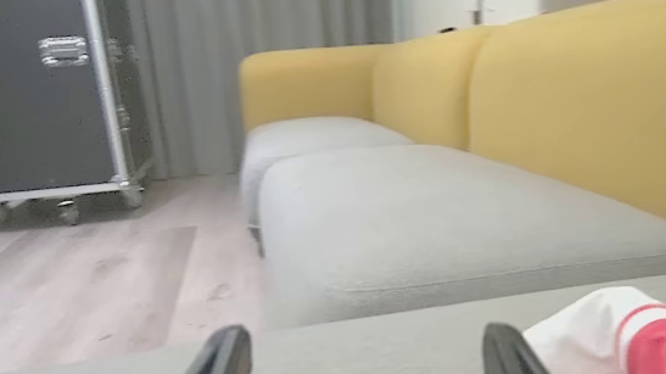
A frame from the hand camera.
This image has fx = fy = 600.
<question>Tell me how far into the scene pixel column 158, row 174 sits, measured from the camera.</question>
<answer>12.2 ft.</answer>
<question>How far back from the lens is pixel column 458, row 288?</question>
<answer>2.2 ft.</answer>
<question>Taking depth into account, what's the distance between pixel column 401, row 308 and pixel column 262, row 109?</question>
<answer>7.9 ft.</answer>
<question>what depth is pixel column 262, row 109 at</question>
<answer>9.8 ft.</answer>
